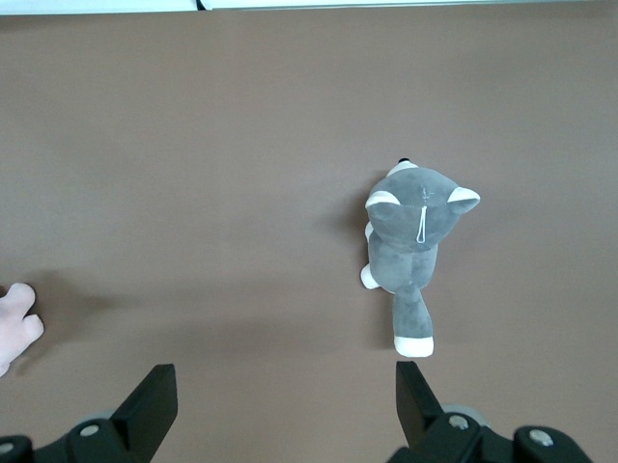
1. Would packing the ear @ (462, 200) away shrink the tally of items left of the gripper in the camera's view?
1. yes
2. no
2.
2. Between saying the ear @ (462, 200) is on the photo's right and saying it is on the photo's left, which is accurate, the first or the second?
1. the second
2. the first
2.
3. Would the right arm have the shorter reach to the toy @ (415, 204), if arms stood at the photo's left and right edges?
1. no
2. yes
2.
